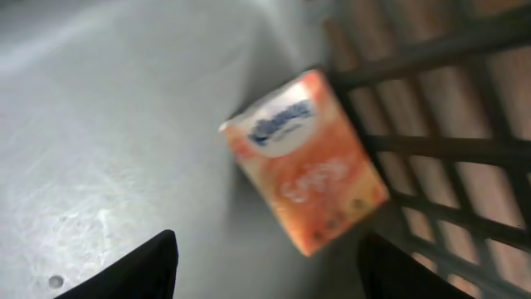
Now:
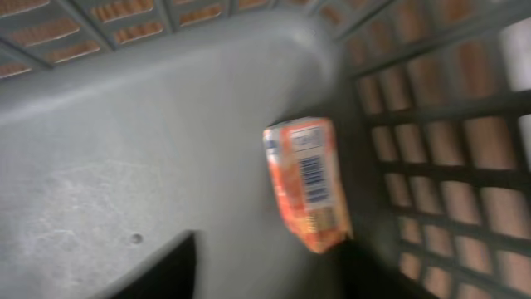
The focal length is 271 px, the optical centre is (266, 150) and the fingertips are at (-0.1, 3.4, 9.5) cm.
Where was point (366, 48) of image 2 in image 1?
out of view
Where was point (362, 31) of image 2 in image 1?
out of view
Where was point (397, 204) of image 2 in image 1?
[399, 191]
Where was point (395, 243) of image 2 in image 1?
[405, 239]
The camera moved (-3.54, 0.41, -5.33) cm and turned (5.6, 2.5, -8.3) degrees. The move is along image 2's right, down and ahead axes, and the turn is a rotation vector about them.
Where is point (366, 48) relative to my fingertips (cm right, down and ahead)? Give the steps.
In image 1: out of view, so can't triangulate
Depth by eye ≈ 15.1 cm
Right of the camera = (x − centre x) × depth / focal length = (366 − 266) × 15.1 / 271 = 5.6 cm
Down from the camera = (y − centre y) × depth / focal length = (48 − 150) × 15.1 / 271 = -5.7 cm
From the fingertips = (right, down, depth) − fingertips = (5.6, -5.7, 15.1) − (-0.1, 3.4, 9.5) = (5.7, -9.1, 5.6) cm
Would closing now pinch that exact spot? no
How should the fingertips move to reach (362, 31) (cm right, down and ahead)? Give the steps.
In image 1: out of view, so can't triangulate
Depth by eye ≈ 14.6 cm
Right of the camera = (x − centre x) × depth / focal length = (362 − 266) × 14.6 / 271 = 5.2 cm
Down from the camera = (y − centre y) × depth / focal length = (31 − 150) × 14.6 / 271 = -6.4 cm
From the fingertips = (right, down, depth) − fingertips = (5.2, -6.4, 14.6) − (-0.1, 3.4, 9.5) = (5.3, -9.8, 5.1) cm
Would closing now pinch that exact spot? no
